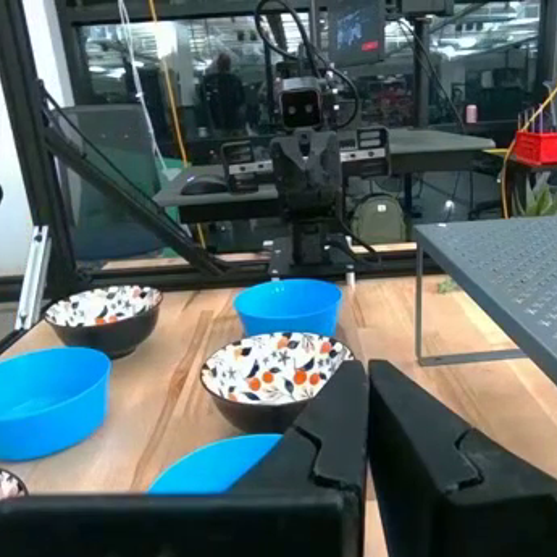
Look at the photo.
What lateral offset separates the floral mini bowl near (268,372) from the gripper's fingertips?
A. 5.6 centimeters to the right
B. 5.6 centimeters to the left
B
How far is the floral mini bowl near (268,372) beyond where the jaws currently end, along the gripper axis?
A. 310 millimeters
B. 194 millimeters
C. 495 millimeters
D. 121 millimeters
A
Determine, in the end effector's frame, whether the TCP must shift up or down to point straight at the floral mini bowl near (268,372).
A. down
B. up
A
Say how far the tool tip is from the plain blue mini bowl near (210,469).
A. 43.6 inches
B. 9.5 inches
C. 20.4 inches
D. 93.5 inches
B
